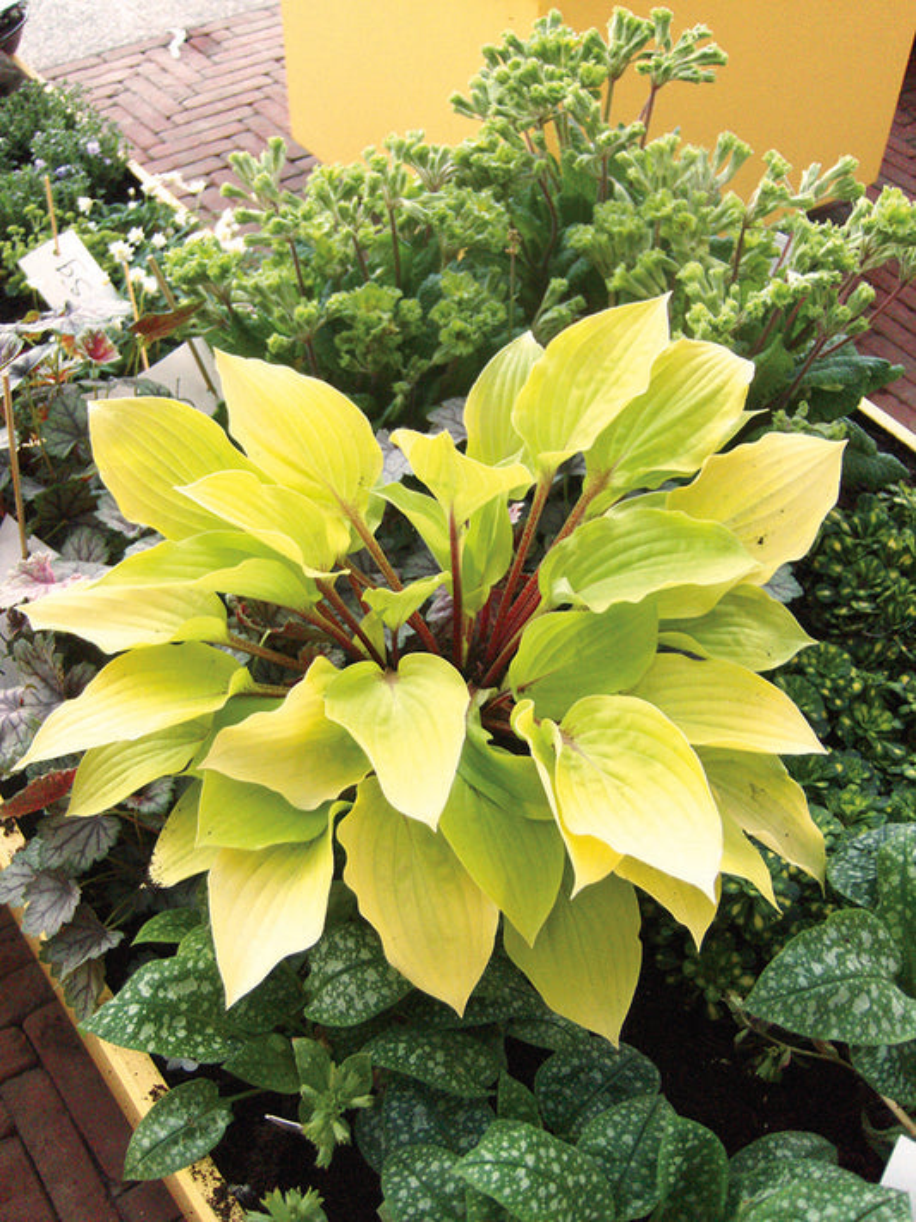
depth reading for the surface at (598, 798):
92.8 cm
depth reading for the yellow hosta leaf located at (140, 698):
101.2 cm
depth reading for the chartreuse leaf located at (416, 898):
97.9 cm
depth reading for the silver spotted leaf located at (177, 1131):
103.5 cm
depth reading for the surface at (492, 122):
129.0 cm
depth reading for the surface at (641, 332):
104.9 cm
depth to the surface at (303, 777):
97.5 cm
